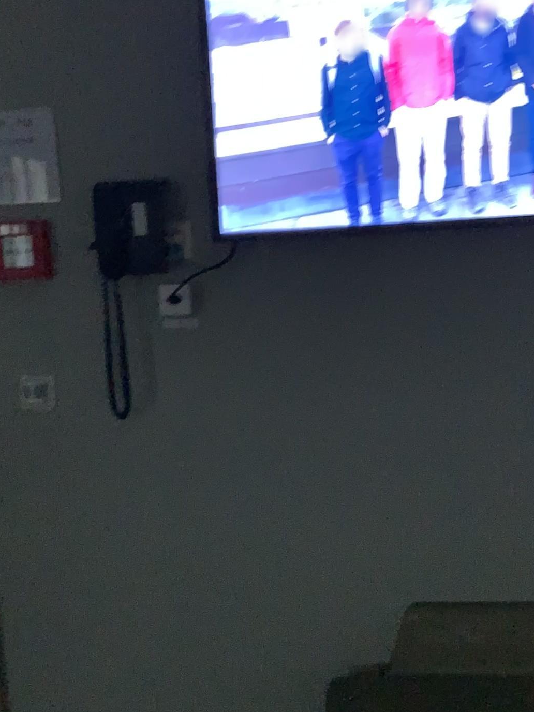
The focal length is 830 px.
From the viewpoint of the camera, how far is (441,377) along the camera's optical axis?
1.87m

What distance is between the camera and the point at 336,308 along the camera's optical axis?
1.88 m

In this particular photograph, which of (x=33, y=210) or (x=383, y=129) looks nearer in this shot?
(x=383, y=129)

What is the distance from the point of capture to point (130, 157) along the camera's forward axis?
6.18 ft

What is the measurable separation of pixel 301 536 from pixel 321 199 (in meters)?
0.79

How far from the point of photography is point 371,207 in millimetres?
1763

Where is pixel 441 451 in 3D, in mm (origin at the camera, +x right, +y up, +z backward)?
(397, -218, -1893)

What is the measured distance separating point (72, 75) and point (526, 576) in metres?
1.54

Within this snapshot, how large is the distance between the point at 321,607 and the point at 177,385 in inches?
24.7

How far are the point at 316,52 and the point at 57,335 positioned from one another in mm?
874

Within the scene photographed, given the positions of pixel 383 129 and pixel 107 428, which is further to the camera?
pixel 107 428

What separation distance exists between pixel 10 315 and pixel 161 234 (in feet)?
1.43

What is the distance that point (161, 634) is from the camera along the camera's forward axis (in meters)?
2.04

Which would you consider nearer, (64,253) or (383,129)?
(383,129)

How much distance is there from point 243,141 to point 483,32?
54 cm

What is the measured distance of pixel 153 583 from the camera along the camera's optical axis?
2.02m

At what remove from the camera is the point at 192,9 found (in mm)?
1820

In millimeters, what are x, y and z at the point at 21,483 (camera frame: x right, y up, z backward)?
(-597, -309, -2026)

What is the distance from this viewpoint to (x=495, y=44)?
169 centimetres

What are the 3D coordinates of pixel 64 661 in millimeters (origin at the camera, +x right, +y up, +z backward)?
(-505, -762, -2083)

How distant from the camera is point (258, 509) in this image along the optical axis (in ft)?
6.45
